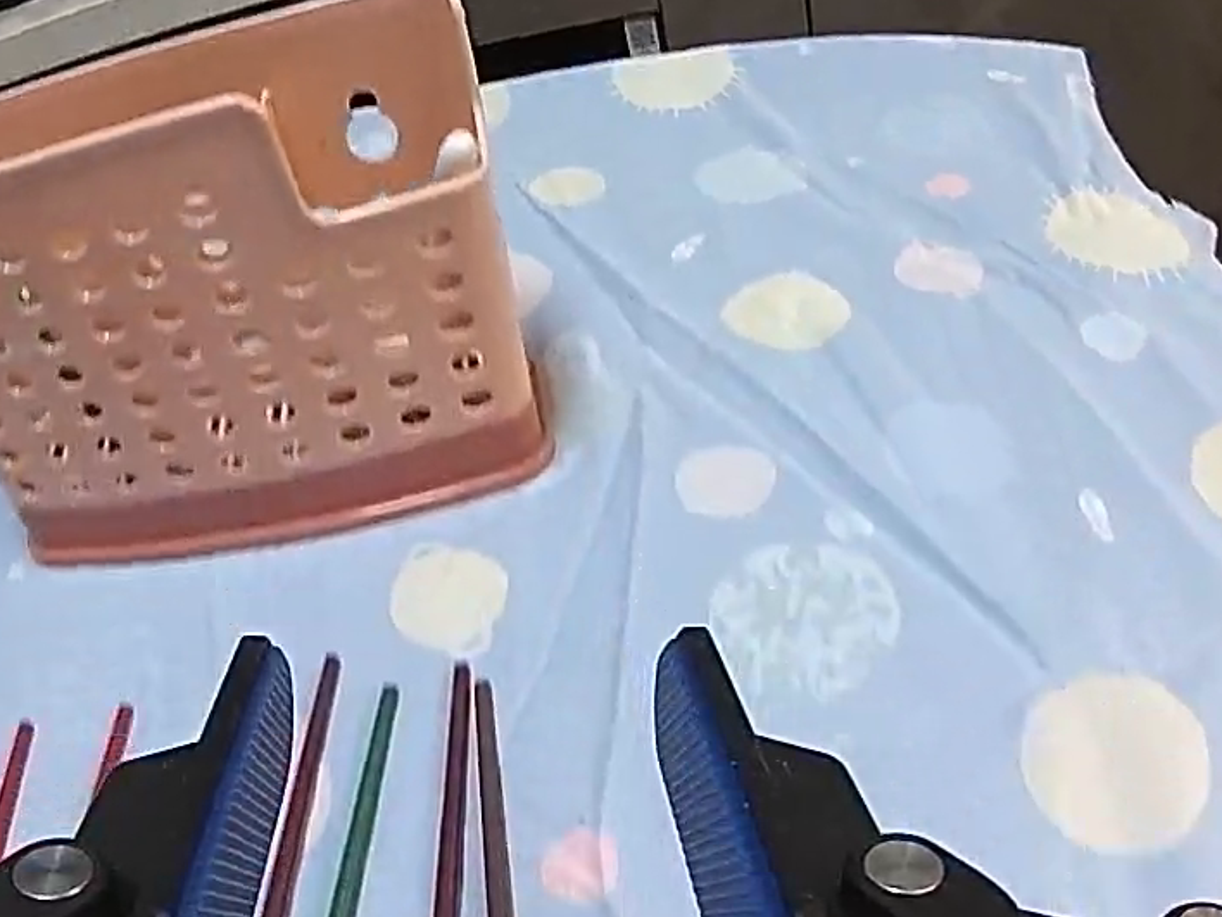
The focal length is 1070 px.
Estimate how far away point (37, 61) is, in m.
0.788
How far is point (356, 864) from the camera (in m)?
0.241
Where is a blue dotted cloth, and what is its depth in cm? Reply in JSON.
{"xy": [919, 406], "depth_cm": 32.0}
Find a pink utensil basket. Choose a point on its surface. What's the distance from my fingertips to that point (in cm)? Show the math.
Where the fingertips would meet: at (480, 699), depth ≈ 12.9 cm
Pink utensil basket: at (190, 282), depth ≈ 28.2 cm
Ahead = object depth - fingertip depth = 28.2 - 12.9 = 15.3 cm
Right of the fingertips ≈ -7.7 cm
Down from the fingertips ≈ -6.9 cm
Distance = √(ahead² + right² + down²) = √(15.3² + (-7.7)² + (-6.9)²) = 18.5 cm
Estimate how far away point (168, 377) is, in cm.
30.3
